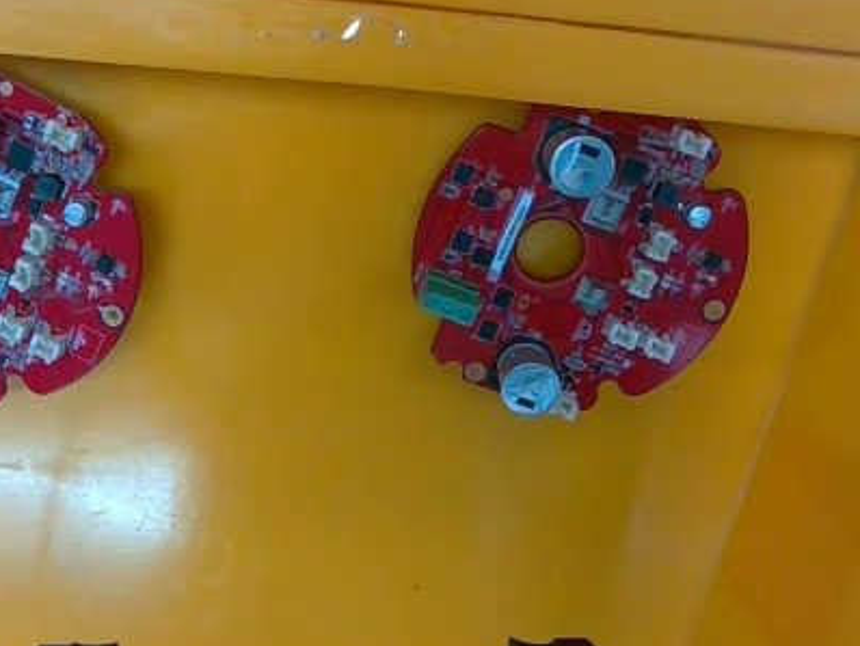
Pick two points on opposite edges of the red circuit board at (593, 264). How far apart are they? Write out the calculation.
Physical size ~ 9.2 cm
Edges: (413, 250), (743, 276)
Apparent size = sqrt((743 - 413)**2 + (276 - 250)**2) = 331 px
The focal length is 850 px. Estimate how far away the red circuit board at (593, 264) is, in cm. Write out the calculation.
Distance = focal length * physical size / apparent size = 850 * 9.2 / 331 = 23.6 cm
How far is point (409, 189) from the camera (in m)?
0.24
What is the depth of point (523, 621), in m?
0.30
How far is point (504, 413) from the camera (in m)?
0.27
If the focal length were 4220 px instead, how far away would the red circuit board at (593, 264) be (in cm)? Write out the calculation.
Distance = focal length * physical size / apparent size = 4220 * 9.2 / 331 = 117.3 cm
